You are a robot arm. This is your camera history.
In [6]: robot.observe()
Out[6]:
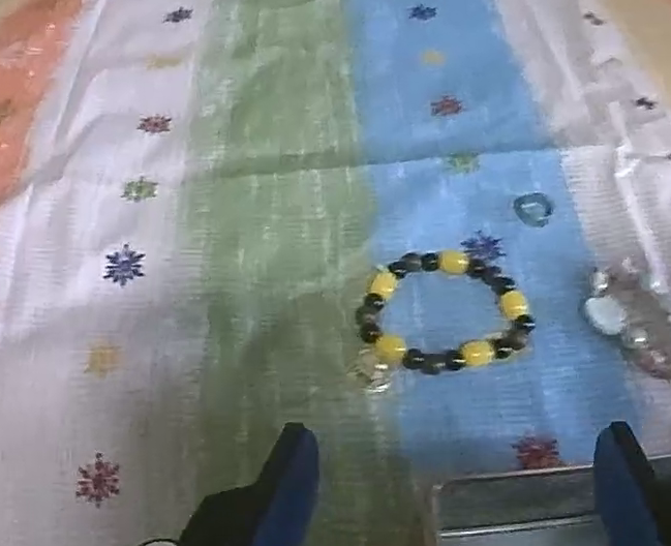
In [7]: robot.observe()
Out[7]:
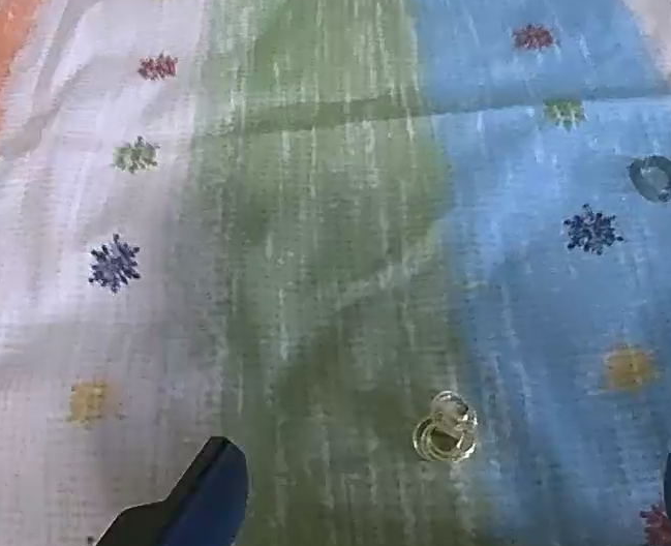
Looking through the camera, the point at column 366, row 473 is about 19.4 cm away.
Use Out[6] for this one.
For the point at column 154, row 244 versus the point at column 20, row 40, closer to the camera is the point at column 154, row 244.
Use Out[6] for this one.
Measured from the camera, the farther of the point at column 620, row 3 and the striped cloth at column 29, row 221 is the point at column 620, row 3.
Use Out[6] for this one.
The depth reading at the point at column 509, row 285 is 30.8 cm.
